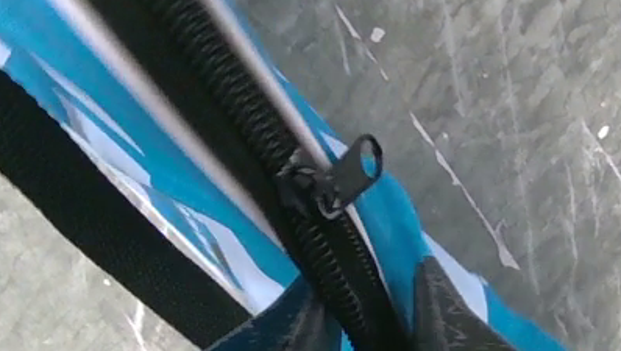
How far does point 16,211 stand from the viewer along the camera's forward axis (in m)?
0.296

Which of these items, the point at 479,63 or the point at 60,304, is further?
the point at 479,63

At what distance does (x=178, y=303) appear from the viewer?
0.311 metres

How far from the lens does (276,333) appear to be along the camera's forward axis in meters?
0.097

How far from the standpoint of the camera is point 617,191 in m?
0.367

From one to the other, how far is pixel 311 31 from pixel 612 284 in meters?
0.233

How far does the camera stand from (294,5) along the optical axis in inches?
11.97

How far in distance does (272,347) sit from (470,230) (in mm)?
273

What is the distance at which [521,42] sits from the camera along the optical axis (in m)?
0.333

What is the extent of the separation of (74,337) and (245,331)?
238mm

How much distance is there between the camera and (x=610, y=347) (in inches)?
15.36

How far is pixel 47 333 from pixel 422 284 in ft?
0.780

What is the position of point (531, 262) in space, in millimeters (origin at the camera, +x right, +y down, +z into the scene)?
(124, 49, 363)

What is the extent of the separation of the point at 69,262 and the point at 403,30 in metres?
0.181

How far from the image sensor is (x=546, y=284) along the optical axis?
1.208ft

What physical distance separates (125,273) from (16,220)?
48 mm

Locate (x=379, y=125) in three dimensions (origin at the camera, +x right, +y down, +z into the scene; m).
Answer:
(0.034, -0.024, 0.325)

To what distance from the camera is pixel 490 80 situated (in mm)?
334

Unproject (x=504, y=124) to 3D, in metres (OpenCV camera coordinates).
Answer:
(0.101, -0.027, 0.341)
